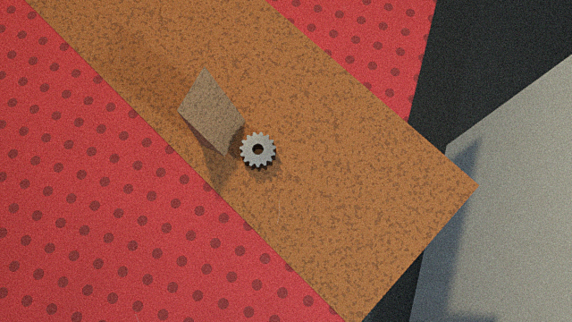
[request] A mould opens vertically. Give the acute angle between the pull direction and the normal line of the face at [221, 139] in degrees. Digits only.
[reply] 73
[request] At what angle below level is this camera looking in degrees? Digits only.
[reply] 76
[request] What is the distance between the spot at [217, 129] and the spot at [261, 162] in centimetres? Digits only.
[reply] 6.1
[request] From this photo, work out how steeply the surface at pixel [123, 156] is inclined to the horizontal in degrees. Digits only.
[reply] 0
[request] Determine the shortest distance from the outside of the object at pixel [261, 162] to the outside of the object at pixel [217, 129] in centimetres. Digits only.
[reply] 1.5
